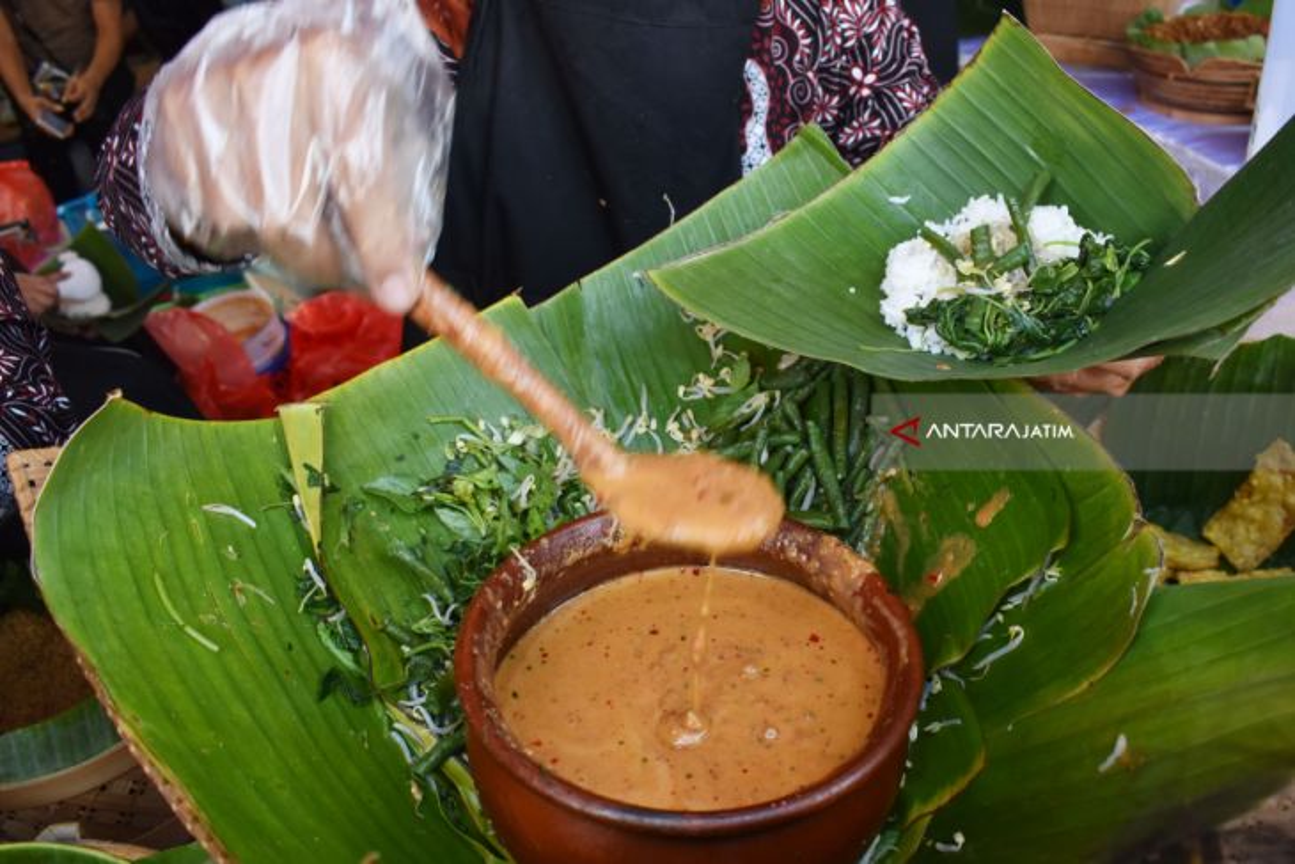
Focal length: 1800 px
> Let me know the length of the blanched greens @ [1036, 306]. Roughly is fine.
12 cm
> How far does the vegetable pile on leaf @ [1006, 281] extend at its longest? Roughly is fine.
13 cm
